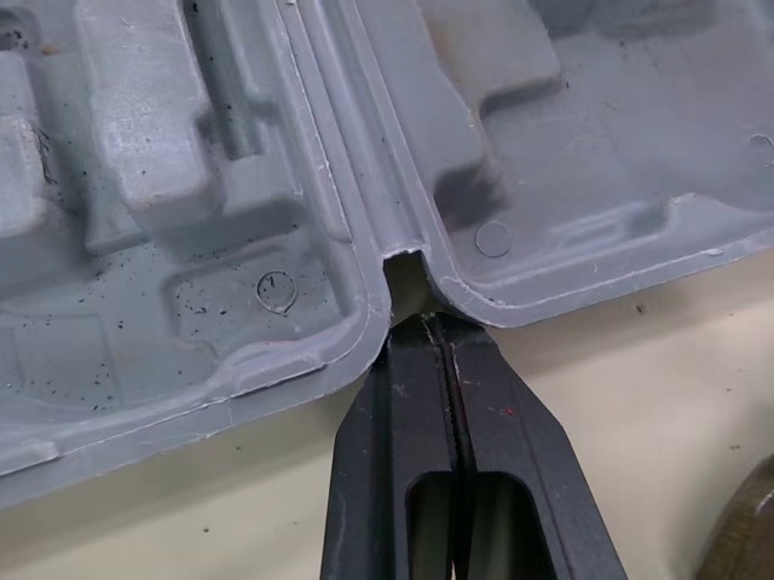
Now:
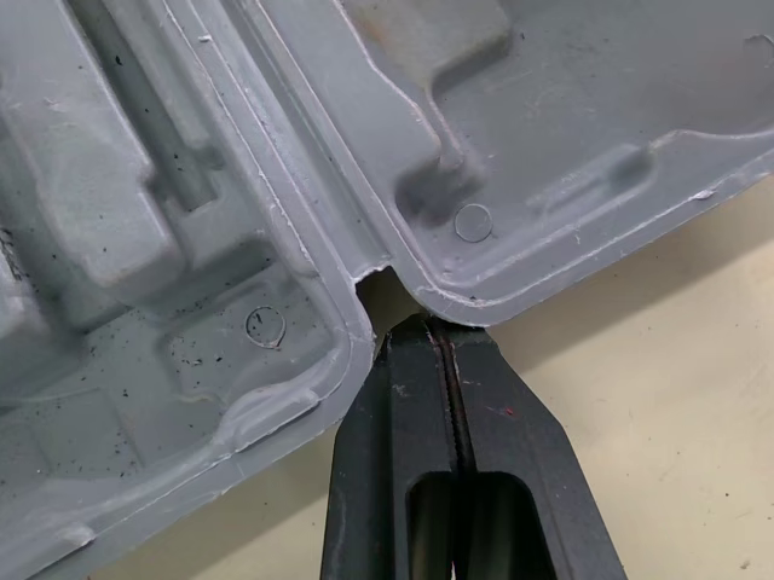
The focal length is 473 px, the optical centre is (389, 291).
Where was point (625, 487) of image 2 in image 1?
out of view
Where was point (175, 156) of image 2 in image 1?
moved
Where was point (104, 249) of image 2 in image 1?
moved
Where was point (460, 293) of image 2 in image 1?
moved
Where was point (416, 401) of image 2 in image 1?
on the gripper
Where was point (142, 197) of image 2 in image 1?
moved
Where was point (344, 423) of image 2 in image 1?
on the gripper
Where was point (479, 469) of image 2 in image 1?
on the gripper
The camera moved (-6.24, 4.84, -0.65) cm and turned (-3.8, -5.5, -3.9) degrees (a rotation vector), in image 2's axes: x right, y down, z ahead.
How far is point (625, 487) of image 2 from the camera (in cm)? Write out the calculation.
Same point in image 1: out of view, so can't triangulate
Depth ≈ 9.8 cm
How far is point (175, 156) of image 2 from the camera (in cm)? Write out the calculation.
Same point in image 1: it moved, so can't triangulate
Depth ≈ 9.2 cm
